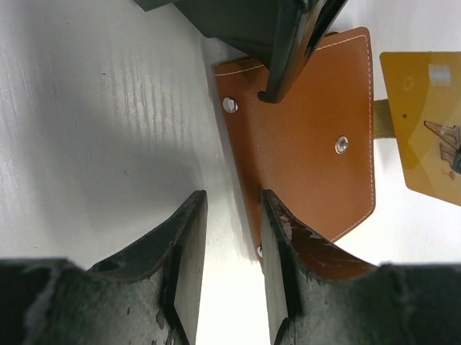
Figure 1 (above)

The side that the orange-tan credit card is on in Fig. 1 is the right.
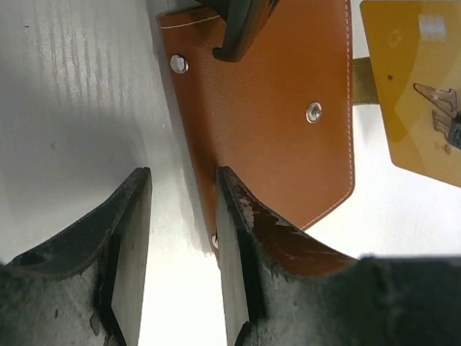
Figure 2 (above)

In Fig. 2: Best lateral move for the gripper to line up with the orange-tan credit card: right.
